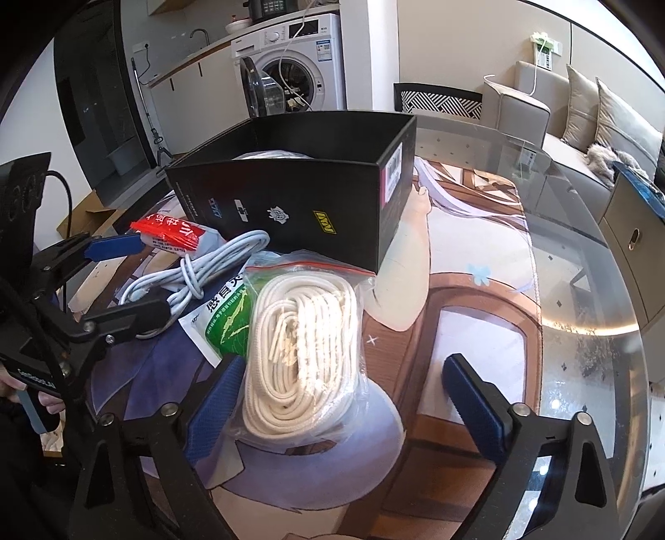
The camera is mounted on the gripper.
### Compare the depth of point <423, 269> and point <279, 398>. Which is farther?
point <423, 269>

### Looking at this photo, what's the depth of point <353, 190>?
4.7 inches

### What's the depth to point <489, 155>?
16.4 inches

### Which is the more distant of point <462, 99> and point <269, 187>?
point <462, 99>

